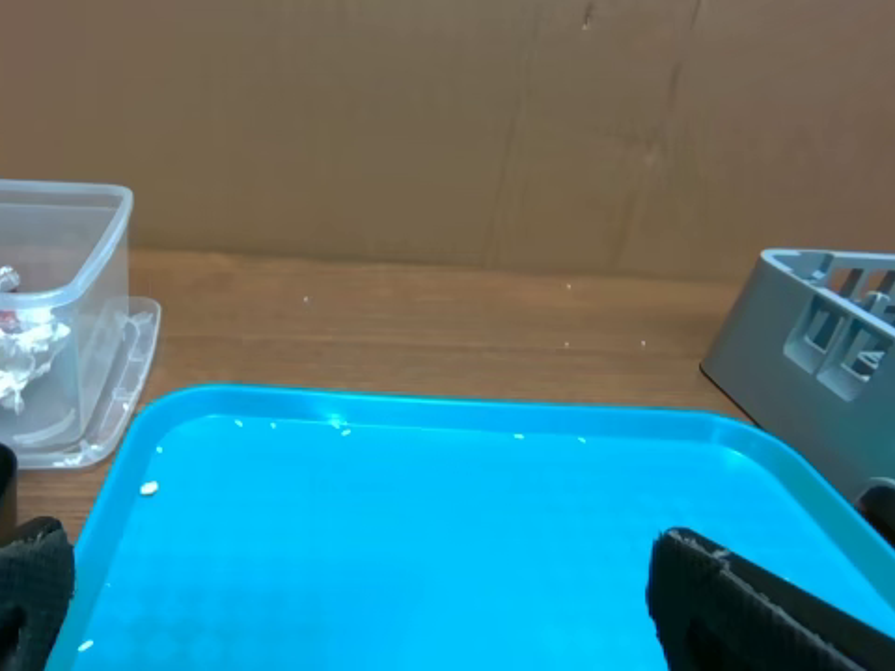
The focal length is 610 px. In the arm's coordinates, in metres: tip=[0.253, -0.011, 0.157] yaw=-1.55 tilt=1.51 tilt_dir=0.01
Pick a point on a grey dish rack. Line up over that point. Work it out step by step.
Grey dish rack: pixel (832, 360)
Where the gripper would land: below the image
Gap right in the image ≈ 0.314 m
Gap up in the image ≈ 0.263 m
Image right, in the arm's axes = (cos(yaw), sin(yaw)) = (cos(-1.55), sin(-1.55)) = (0.021, -1.000)
Image up, in the arm's axes = (-sin(yaw), cos(yaw)) = (1.000, 0.021)
Move = gap right * image right + gap up * image up = 0.314 * (0.021, -1.000) + 0.263 * (1.000, 0.021) = (0.270, -0.308) m
Goal = tip + move = (0.253, -0.011) + (0.270, -0.308) = (0.523, -0.319) m
Distance to move = sqrt(0.270^2 + (-0.308)^2) = 0.410 m
Lined up to begin with (within 0.02 m)? 0.410 >= 0.02, so no
